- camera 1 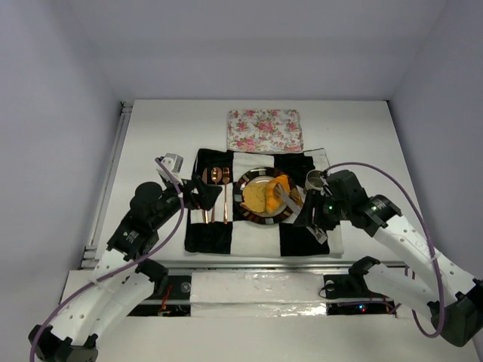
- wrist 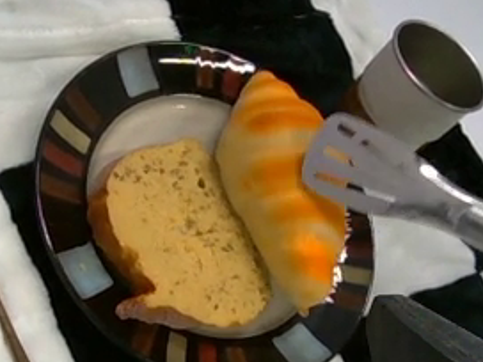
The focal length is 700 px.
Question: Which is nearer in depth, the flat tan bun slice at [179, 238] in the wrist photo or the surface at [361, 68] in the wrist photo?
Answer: The flat tan bun slice at [179, 238] in the wrist photo is the nearer one.

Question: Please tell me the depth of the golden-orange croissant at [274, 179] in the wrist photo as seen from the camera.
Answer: Roughly 0.391 m.

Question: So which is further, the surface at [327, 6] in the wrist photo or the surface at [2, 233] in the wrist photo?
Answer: Farther: the surface at [327, 6] in the wrist photo

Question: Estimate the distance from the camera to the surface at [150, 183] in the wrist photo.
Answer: That's 0.379 m.

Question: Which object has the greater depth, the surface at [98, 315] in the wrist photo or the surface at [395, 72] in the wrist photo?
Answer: The farther one is the surface at [395, 72] in the wrist photo.

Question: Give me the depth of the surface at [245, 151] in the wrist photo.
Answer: Looks like 0.398 m.

